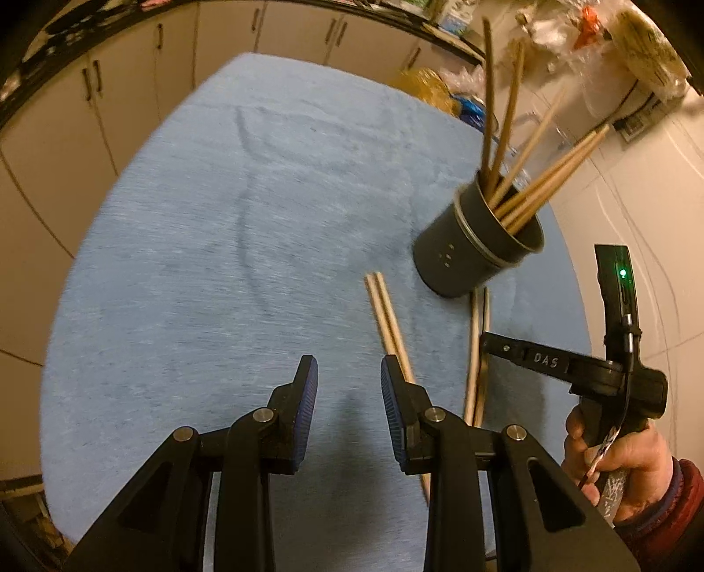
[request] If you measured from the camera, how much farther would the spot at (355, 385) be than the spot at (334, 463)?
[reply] It's 1.1 in deeper.
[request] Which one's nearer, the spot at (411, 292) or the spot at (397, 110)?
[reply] The closer one is the spot at (411, 292).
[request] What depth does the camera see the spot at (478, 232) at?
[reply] Roughly 6.9 in.
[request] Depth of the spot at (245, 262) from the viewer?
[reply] I'd estimate 7.7 in.
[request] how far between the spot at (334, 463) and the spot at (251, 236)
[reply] Approximately 7.2 in.
